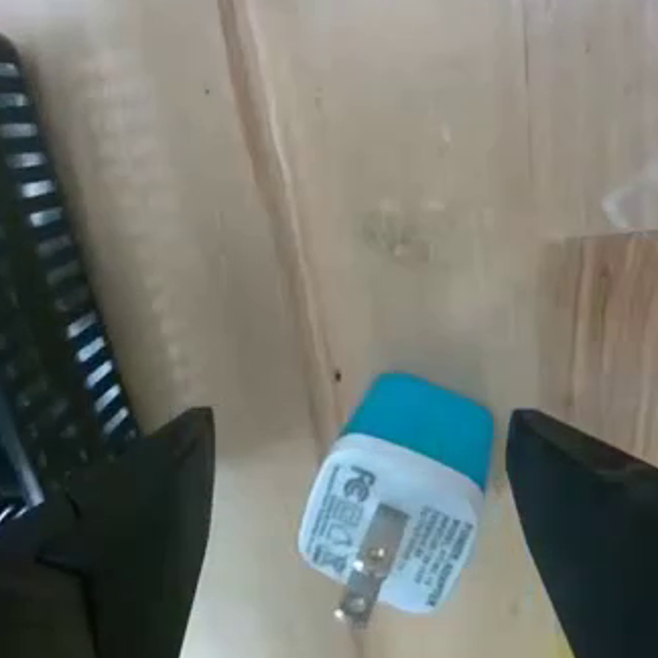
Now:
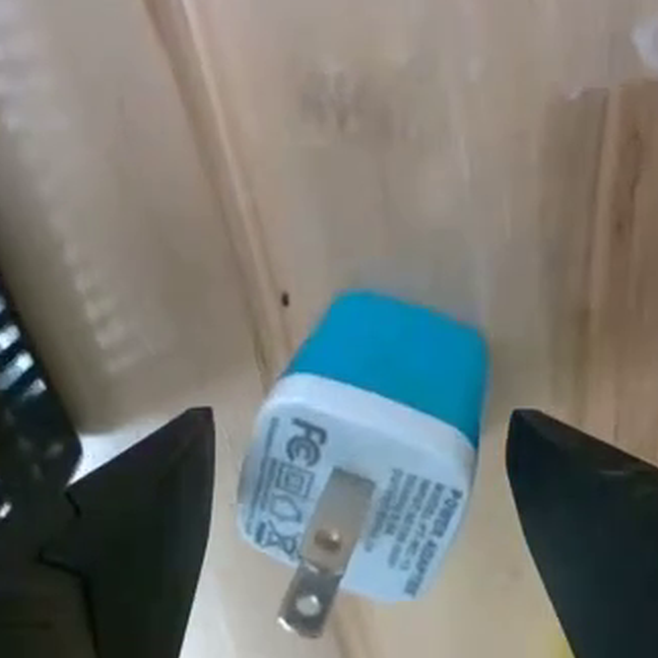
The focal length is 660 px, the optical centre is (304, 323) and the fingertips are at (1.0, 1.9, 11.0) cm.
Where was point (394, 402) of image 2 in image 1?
[424, 456]
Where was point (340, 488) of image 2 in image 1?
[382, 519]
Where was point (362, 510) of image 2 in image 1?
[398, 536]
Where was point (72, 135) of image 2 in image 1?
[181, 242]
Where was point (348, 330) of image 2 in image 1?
[389, 401]
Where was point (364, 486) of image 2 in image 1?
[401, 518]
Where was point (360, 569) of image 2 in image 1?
[393, 584]
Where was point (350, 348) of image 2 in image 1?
[391, 415]
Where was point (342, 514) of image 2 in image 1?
[383, 539]
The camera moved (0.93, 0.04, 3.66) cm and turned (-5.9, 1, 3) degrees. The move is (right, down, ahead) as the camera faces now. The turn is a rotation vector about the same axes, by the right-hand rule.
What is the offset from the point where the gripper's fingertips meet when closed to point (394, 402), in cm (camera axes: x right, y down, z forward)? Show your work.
In image 1: (424, 456)
Lens distortion: small
With the camera's turn undone = (424, 456) rotated by (5.9, -1, -3) degrees = (415, 380)
Shift in y = 380 - 402 = -22 px
Pixels from centre = 380 - 323 = 57 px
Depth = (focal length * move down - pixels from centre * move ahead) / shift = (660 * 0.04 - 57 * 3.66) / (-22) = (26.4 - 208.62) / (-22) = -182.22 / (-22) = 8.3 cm
Right of the camera = (x - centre x) * depth / focal length = (394 - 304) * 8.3 / 660 = 1.1 cm
Down from the camera = (y - centre y) * depth / focal length = (402 - 323) * 8.3 / 660 = 1.0 cm
Offset = (right, down, depth) - fingertips = (1.1, 1.0, 8.3) - (1.0, 1.9, 11.0) = (0.1, -0.9, -2.7) cm
Would closing now pinch that exact spot? maybe
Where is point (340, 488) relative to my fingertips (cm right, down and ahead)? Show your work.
In image 1: (382, 519)
Lens distortion: small
With the camera's turn undone = (382, 519) rotated by (5.9, -1, -3) degrees = (377, 443)
Shift in y = 443 - 488 = -45 px
Pixels from centre = 443 - 323 = 120 px
Depth = (focal length * move down - pixels from centre * move ahead) / shift = (660 * 0.04 - 120 * 3.66) / (-45) = (26.4 - 439.2) / (-45) = -412.8 / (-45) = 9.2 cm
Right of the camera = (x - centre x) * depth / focal length = (340 - 304) * 9.2 / 660 = 0.5 cm
Down from the camera = (y - centre y) * depth / focal length = (488 - 323) * 9.2 / 660 = 2.3 cm
Offset = (right, down, depth) - fingertips = (0.5, 2.3, 9.2) - (1.0, 1.9, 11.0) = (-0.5, 0.4, -1.8) cm
Would closing now pinch that exact spot? yes
